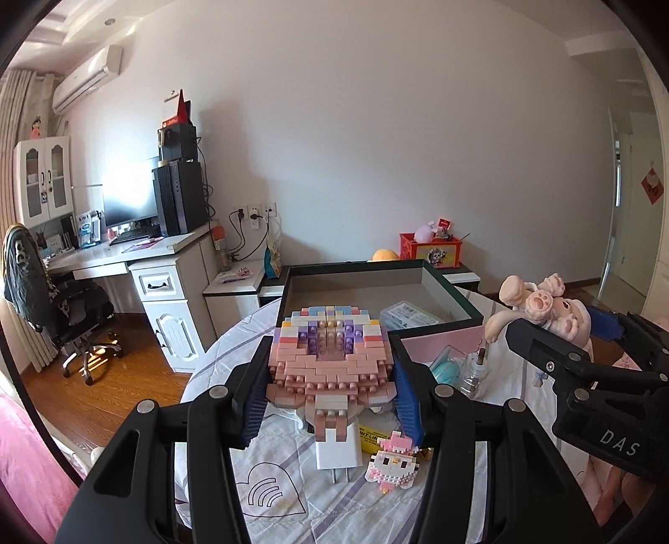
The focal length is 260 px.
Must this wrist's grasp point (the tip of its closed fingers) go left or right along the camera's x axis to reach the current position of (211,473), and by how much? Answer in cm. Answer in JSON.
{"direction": "left", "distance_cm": 2.7}

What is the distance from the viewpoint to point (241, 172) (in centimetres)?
134.6

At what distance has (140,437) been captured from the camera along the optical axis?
47mm

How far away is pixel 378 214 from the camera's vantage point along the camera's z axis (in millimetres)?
1475

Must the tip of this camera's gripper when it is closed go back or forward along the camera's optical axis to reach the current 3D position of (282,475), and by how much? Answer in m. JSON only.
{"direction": "forward", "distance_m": 0.050}

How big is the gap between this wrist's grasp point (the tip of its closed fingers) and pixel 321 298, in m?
0.366

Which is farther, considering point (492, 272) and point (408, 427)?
point (492, 272)

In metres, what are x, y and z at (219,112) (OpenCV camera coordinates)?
(-0.645, -0.961, 1.203)

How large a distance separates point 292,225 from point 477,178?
4.052 feet

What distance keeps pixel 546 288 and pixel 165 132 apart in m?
1.480

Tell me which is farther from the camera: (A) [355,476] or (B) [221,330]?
(B) [221,330]

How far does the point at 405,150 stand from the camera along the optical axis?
1336 millimetres

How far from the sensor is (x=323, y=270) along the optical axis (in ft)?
1.668

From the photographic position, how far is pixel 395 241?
1538 millimetres

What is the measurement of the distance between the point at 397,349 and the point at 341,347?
2.4 cm

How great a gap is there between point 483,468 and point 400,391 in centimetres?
19.7

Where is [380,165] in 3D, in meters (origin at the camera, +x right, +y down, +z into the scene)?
(0.300, -0.632, 1.369)

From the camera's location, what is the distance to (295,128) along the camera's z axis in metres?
1.273

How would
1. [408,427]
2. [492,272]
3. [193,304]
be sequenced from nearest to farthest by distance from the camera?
[408,427], [193,304], [492,272]

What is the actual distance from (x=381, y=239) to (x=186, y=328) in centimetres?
120.1

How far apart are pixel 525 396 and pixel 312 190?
54.63 inches

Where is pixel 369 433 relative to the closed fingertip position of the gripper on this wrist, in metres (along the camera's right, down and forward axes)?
(0.040, 0.119, 0.083)

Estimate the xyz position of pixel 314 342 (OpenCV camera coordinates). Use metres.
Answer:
(-0.006, 0.028, 0.107)

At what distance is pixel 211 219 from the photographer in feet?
4.684

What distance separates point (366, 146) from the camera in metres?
1.325

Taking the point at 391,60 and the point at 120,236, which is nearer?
the point at 391,60

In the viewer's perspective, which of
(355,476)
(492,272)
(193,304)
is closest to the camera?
(355,476)
